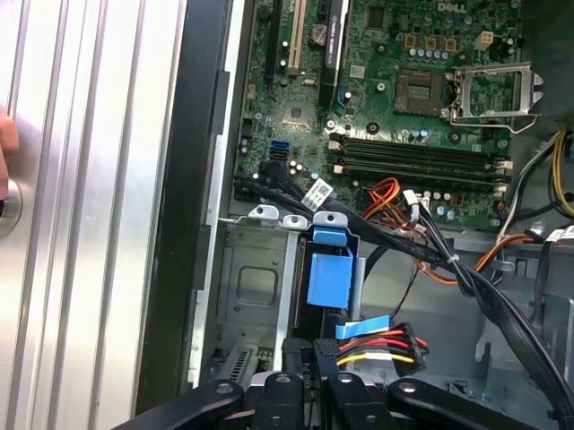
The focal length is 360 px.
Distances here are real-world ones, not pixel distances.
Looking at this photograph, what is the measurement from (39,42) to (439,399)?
448 mm

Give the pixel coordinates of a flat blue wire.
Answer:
(363, 328)

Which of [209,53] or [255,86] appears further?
[255,86]

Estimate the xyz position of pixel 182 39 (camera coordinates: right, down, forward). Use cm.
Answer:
(-4.9, -8.6, 16.9)

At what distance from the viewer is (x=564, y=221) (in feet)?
1.057

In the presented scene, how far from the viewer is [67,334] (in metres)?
0.344

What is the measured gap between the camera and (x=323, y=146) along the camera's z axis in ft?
1.068

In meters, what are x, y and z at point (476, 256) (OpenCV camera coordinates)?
(0.177, 0.035, 0.326)

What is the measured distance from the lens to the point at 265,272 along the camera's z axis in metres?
0.337

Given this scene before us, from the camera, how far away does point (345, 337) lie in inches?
6.97

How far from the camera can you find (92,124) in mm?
350

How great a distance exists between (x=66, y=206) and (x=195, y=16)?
26.2 centimetres

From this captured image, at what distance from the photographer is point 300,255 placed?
0.186 meters

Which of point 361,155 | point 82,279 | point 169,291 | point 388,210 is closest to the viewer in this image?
point 169,291

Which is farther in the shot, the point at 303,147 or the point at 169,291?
the point at 303,147

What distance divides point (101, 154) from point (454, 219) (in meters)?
0.341

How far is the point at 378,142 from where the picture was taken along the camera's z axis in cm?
31.8

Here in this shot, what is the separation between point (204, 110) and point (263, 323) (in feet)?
0.737
